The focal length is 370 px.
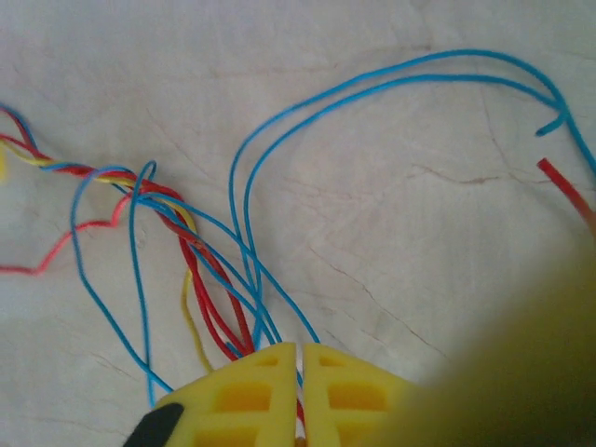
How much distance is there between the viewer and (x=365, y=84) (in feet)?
0.478

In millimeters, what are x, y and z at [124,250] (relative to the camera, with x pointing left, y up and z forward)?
(90, -13, 195)

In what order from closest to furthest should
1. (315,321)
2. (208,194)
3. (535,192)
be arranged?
(535,192) < (315,321) < (208,194)

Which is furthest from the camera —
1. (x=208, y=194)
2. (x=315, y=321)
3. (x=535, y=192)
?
(x=208, y=194)

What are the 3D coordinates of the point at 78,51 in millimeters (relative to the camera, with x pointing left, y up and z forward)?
(128, 103, 216)

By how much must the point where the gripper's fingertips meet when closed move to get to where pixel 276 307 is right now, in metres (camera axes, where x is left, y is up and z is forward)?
(0.009, -0.001, 0.065)

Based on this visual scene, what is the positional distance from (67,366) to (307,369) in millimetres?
196

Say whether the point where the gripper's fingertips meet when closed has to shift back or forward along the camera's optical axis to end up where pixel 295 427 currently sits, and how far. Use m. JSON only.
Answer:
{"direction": "back", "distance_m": 0.035}

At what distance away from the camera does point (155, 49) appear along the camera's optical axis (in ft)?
0.628

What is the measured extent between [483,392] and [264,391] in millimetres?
93

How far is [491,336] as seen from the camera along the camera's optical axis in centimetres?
12.5

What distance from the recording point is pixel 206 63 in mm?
178

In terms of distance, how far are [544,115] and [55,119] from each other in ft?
0.827

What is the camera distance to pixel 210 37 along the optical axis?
0.177 metres

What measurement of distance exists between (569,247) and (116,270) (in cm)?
20.1

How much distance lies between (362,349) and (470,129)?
91mm

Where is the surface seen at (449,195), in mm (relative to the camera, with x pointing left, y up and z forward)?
(-56, 11, 132)

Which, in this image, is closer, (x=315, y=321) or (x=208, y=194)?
(x=315, y=321)

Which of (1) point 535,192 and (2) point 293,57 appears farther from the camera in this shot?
(2) point 293,57

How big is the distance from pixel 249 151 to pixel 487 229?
4.03 inches

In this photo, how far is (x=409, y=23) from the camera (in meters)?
0.140

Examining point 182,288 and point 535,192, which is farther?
point 182,288

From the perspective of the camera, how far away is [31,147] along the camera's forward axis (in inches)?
8.70

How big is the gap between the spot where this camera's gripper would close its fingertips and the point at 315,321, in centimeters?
5.8

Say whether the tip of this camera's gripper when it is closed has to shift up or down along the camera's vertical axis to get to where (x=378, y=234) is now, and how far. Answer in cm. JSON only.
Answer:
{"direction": "up", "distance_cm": 3.1}

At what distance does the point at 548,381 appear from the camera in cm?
11.8

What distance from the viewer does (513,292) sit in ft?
0.403
